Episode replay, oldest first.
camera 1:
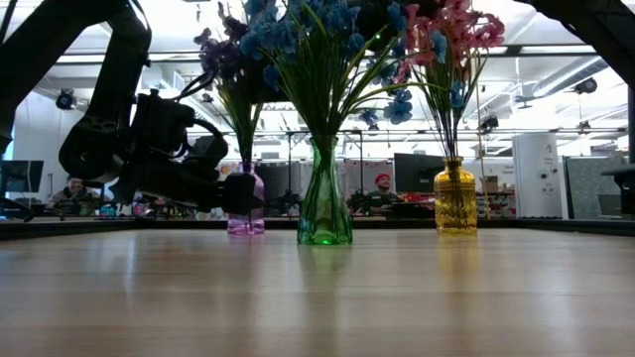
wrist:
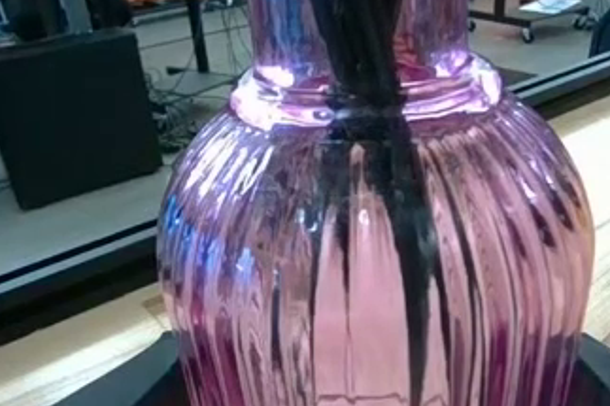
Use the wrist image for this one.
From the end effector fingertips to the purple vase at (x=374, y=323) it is four centimetres.
